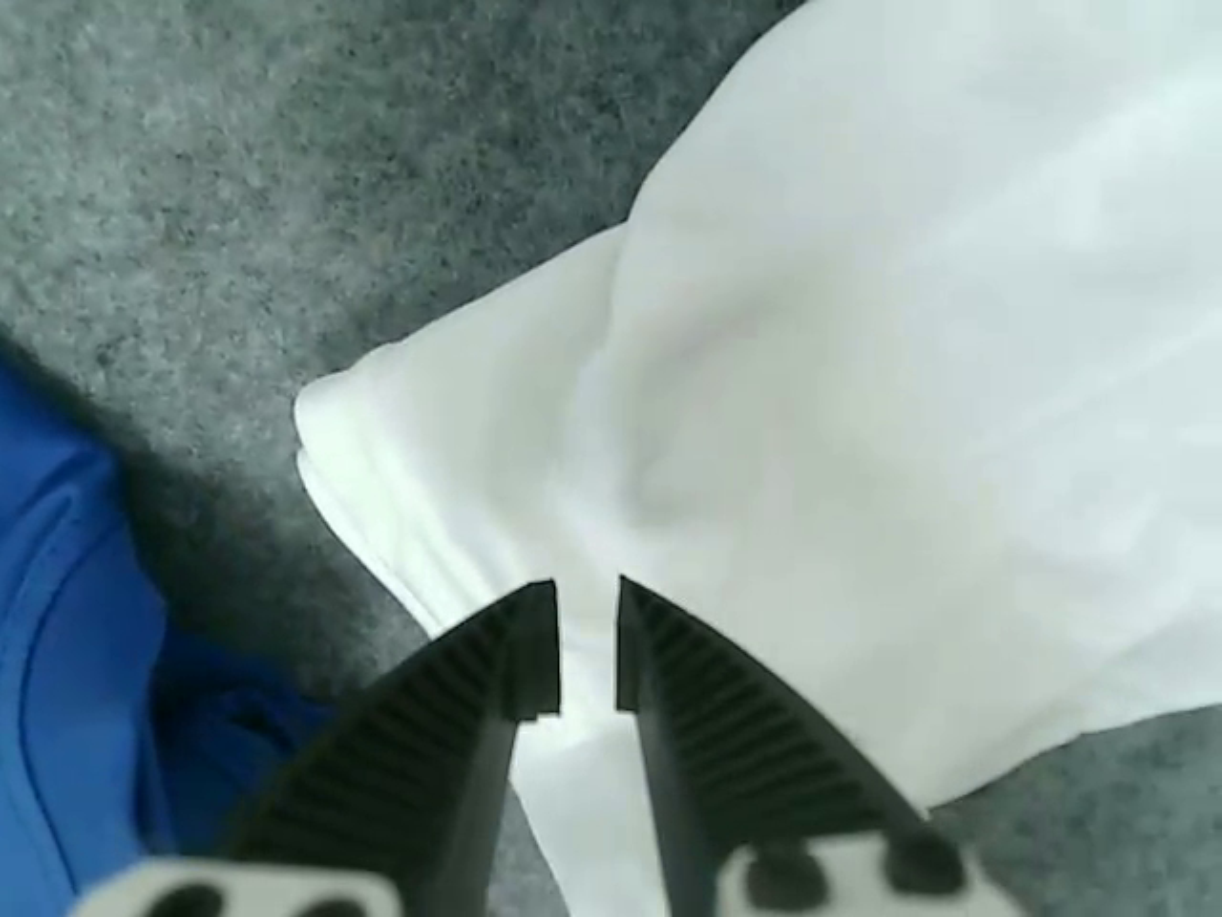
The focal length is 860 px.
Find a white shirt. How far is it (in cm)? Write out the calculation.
Location: (860, 344)
Edges: (708, 101), (972, 790)
Apparent span = √((972 − 708)² + (790 − 101)²) = 738 px
Actual span ≈ 14.9 cm
Distance from the camera = focal length × actual span ÷ apparent span = 860 × 14.9 ÷ 738 = 17.4 cm
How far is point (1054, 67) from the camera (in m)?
0.143
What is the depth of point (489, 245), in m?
0.157
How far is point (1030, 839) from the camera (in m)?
0.187
